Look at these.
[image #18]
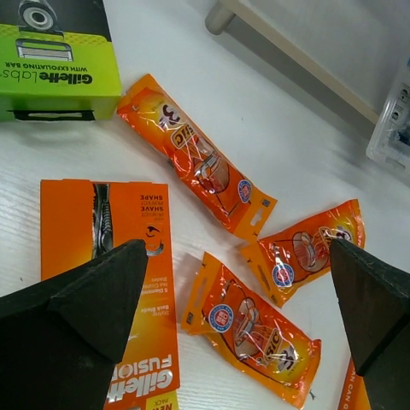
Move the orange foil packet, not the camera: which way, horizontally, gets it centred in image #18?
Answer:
left
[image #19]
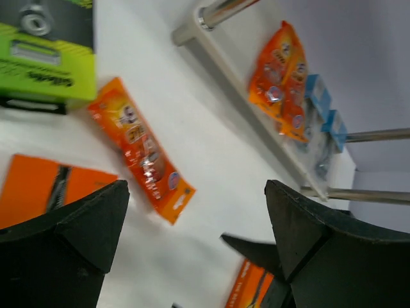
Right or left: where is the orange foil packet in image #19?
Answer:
left
